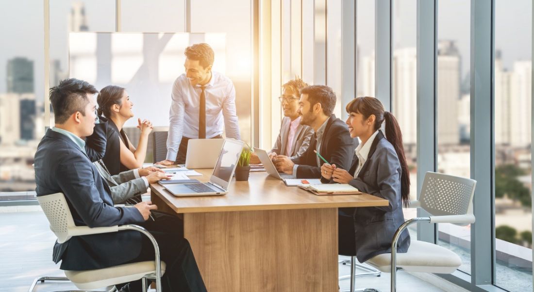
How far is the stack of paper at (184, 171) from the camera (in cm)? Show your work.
Edge pixels: (161, 169), (202, 174)
Real span ≈ 30.9 cm
Span in the image = √((202 - 161)² + (174 - 169)²) = 41 px
Focal length ≈ 540 px
Distance from the camera = focal length · real span / span in the image = 540 · 30.9 / 41 = 407.0 cm
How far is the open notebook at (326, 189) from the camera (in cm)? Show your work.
Edge pixels: (302, 189), (357, 189)
Real span ≈ 30.0 cm
Span in the image = 357 - 302 = 55 px
Distance from the camera = focal length · real span / span in the image = 540 · 30.0 / 55 = 294.5 cm
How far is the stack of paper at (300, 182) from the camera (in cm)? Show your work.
Edge pixels: (284, 182), (321, 182)
Real span ≈ 23.2 cm
Span in the image = 321 - 284 = 37 px
Distance from the camera = focal length · real span / span in the image = 540 · 23.2 / 37 = 338.6 cm
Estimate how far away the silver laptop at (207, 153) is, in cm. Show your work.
Edge pixels: (186, 151), (221, 151)
Real span ≈ 28.7 cm
Span in the image = 221 - 186 = 35 px
Distance from the camera = focal length · real span / span in the image = 540 · 28.7 / 35 = 442.8 cm
